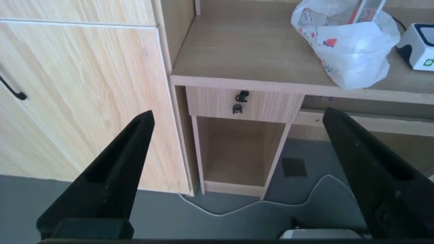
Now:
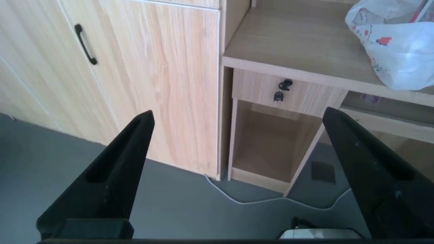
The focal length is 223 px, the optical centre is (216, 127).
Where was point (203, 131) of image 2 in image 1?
[166, 152]
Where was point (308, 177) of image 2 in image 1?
[281, 175]
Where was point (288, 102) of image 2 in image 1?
[248, 113]
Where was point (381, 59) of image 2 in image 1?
[331, 60]
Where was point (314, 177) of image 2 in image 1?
[286, 175]
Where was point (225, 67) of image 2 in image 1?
[176, 86]
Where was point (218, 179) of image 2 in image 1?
[191, 194]
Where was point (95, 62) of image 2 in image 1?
[24, 97]
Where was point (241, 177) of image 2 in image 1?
[216, 188]
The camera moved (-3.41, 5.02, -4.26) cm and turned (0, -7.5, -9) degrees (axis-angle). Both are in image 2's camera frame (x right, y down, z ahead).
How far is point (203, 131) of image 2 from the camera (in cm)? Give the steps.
In image 1: (166, 152)
Lens distortion: small
With the camera's turn undone = (166, 152) rotated by (0, 7.5, 9) degrees = (193, 146)
Parallax in y = 146 - 131 = 15 px
Pixels from centre = 146 - 127 = 19 px
Depth = (focal length * move down - pixels from centre * move ahead) / parallax = (223 * 5.02 - 19 * (-4.26)) / 15 = (1119.46 - (-80.94)) / 15 = 1200.4 / 15 = 80.0 cm
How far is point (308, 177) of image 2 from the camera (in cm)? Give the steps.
In image 1: (281, 175)
Lens distortion: small
With the camera's turn undone = (281, 175) rotated by (0, 7.5, 9) degrees = (305, 190)
Parallax in y = 190 - 177 = 13 px
Pixels from centre = 190 - 127 = 63 px
Depth = (focal length * move down - pixels from centre * move ahead) / parallax = (223 * 5.02 - 63 * (-4.26)) / 13 = (1119.46 - (-268.38)) / 13 = 1387.84 / 13 = 106.8 cm
